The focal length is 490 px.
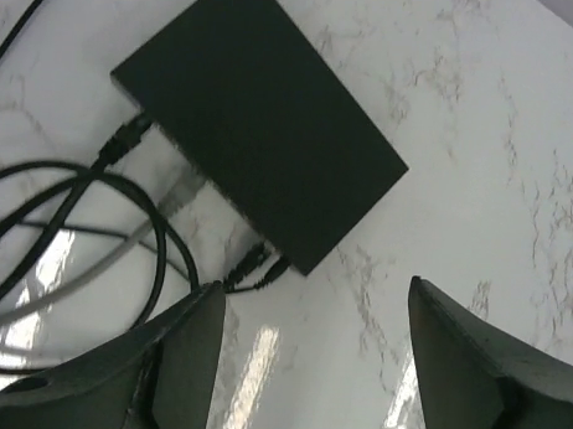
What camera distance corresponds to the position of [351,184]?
30.2 cm

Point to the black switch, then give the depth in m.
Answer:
(257, 112), 0.283 m

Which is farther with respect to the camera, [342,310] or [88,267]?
[342,310]

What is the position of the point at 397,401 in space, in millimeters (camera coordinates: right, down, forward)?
(82, 138, 349)

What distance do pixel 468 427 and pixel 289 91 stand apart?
0.758 feet

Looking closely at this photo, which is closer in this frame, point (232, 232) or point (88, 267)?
point (88, 267)

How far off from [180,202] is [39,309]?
9.8 cm

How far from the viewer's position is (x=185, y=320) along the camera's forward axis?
4.30 inches

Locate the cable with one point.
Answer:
(99, 164)

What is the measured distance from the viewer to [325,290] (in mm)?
328

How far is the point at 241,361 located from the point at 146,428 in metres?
0.24

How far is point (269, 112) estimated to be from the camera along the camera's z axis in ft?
0.93

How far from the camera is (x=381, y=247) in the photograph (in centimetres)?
33.9

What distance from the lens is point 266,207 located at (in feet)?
0.94

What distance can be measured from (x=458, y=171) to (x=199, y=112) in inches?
7.69

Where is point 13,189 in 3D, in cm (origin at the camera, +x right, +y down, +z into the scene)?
(-14.7, -1.3, 27.2)

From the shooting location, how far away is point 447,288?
0.36 meters

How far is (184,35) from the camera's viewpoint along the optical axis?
269 mm

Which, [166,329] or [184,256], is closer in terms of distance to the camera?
[166,329]

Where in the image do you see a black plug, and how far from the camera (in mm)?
(248, 262), 298 mm
